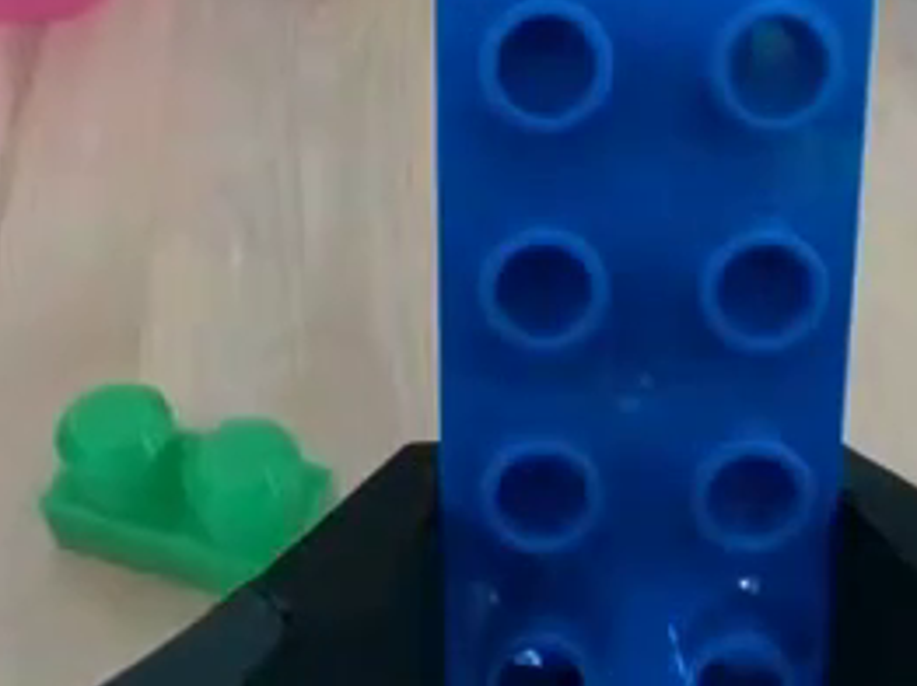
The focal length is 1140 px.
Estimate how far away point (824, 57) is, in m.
0.081
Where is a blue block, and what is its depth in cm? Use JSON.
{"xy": [652, 75], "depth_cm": 8.2}
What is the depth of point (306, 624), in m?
0.068
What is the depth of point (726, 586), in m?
0.089
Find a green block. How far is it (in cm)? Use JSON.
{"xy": [176, 502], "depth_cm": 26.3}
